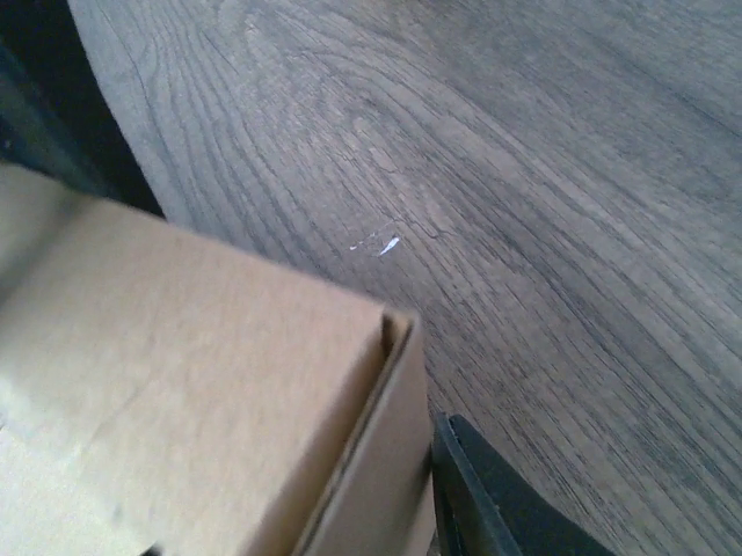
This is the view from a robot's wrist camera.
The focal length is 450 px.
[request] Is the box located at (206, 402) inside 10 centimetres of the manipulator's finger tips?
[reply] yes
